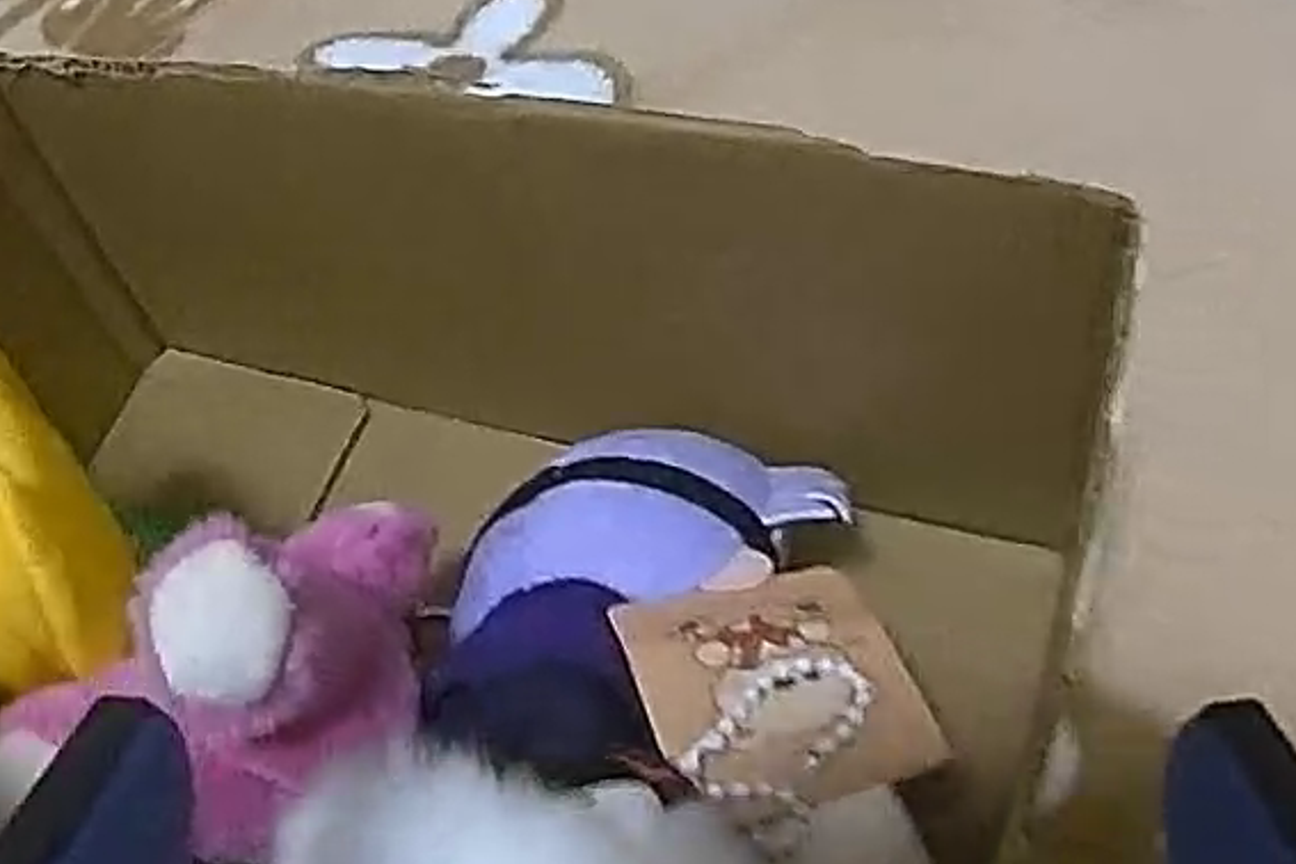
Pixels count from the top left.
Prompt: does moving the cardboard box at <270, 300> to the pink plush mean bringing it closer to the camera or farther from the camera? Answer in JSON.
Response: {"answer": "closer"}

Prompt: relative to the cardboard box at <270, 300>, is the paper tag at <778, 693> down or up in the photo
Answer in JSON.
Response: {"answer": "down"}

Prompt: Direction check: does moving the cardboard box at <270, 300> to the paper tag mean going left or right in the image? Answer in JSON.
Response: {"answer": "right"}

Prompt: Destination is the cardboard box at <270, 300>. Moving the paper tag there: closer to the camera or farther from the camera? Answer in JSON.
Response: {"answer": "farther"}

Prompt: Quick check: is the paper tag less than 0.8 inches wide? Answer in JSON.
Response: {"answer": false}

